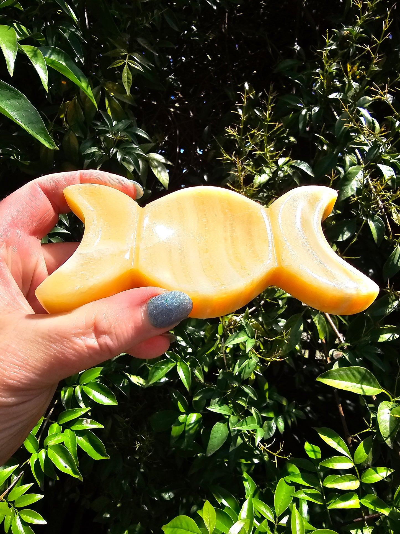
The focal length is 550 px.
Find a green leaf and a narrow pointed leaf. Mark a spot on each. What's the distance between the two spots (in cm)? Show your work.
Green leaf: at (352, 380), depth ≈ 28.5 cm
Narrow pointed leaf: at (67, 69), depth ≈ 26.0 cm
Offset in the image plane ≈ 20.6 cm
Depth offset = 28.5 - 26.0 = 2.5 cm
Distance = √(offset in the image plane² + depth offset²) = √(20.6² + 2.5²) = 20.8 cm
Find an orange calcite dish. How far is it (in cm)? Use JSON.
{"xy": [206, 250], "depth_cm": 24.9}
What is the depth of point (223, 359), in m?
0.31
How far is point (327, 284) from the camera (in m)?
0.23
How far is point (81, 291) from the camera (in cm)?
22.8
